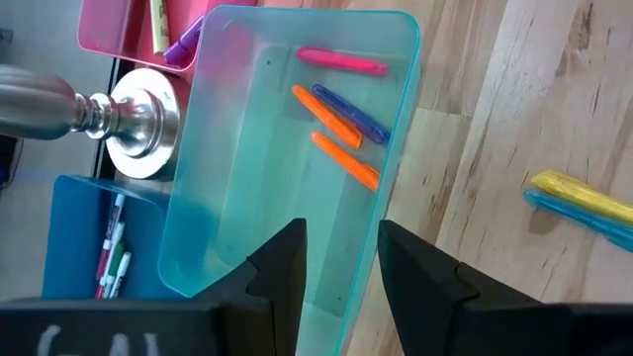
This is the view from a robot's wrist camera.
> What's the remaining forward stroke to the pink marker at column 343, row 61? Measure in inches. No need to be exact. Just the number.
8
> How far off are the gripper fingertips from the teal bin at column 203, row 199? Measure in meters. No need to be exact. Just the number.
0.25
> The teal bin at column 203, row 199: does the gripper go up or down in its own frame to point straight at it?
down
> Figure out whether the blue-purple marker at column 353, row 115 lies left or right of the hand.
right
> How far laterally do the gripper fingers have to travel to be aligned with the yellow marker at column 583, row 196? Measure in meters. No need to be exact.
0.16 right
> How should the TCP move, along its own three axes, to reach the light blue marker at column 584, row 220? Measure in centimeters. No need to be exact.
17 right, 4 down, 9 forward
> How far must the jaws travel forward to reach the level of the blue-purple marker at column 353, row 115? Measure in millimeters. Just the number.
183
